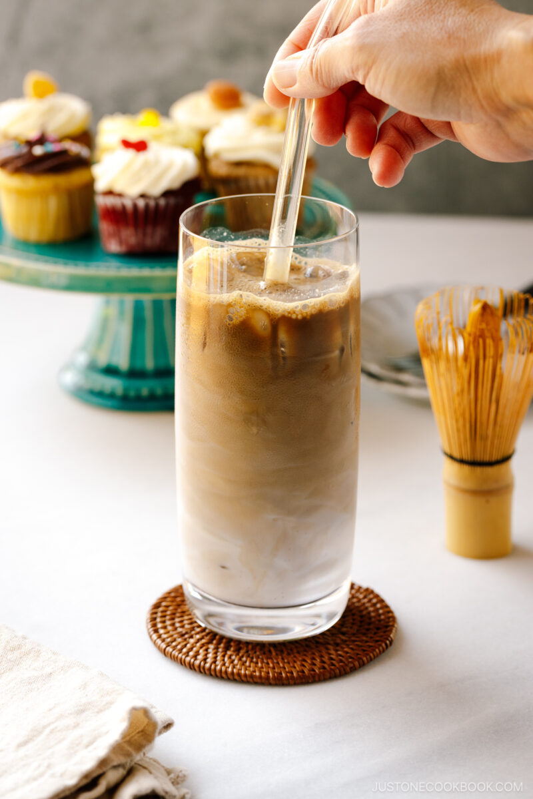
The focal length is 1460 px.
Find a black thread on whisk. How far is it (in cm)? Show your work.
Pixel: (480, 461)
Opposite edges: (443, 453), (510, 459)
Size in the image = √((510 - 443)² + (459 - 453)²) = 67 px
True size ≈ 2.8 cm
Depth = focal length · true size / size in the image = 1460 · 2.8 / 67 = 61.0 cm
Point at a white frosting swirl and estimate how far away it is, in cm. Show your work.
Pixel: (245, 141)
Opposite edges: (205, 136), (311, 150)
Size in the image = √((311 - 205)² + (150 - 136)²) = 107 px
True size ≈ 6.4 cm
Depth = focal length · true size / size in the image = 1460 · 6.4 / 107 = 87.3 cm
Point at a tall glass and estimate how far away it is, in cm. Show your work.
Pixel: (268, 419)
Opposite edges: (265, 195), (268, 639)
Size in the image = √((268 - 265)² + (639 - 195)²) = 444 px
True size ≈ 16.7 cm
Depth = focal length · true size / size in the image = 1460 · 16.7 / 444 = 54.9 cm
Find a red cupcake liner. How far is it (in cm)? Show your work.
Pixel: (143, 220)
Opposite edges: (99, 232), (192, 203)
Size in the image = √((192 - 99)² + (232 - 203)²) = 97 px
True size ≈ 5.4 cm
Depth = focal length · true size / size in the image = 1460 · 5.4 / 97 = 81.3 cm
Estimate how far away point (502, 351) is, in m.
0.589
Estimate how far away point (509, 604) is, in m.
0.600
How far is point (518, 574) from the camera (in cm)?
61.8
